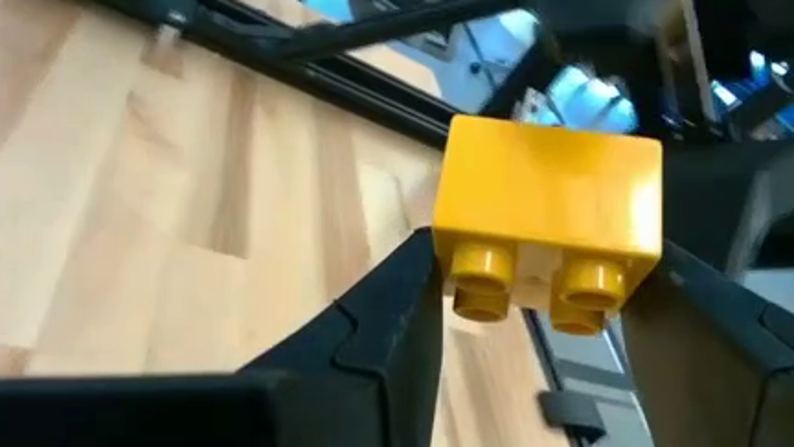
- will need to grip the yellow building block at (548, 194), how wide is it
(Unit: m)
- ~0.03 m
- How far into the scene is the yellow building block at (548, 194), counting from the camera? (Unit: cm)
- ~9 cm
